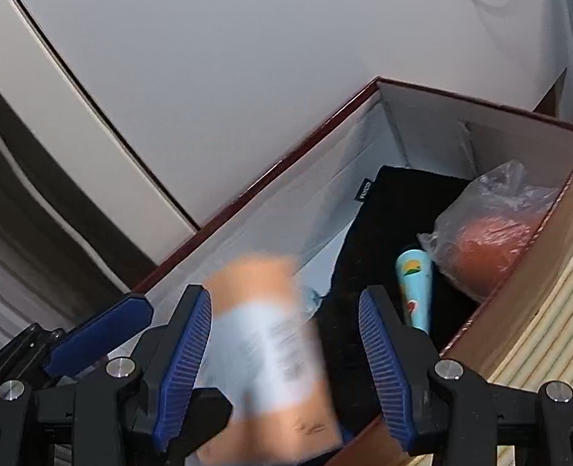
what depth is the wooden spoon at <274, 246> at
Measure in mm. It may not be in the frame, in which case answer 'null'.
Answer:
null
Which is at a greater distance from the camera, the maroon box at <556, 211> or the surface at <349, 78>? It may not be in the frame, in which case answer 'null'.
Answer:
the surface at <349, 78>
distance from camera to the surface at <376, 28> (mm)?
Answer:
283 mm
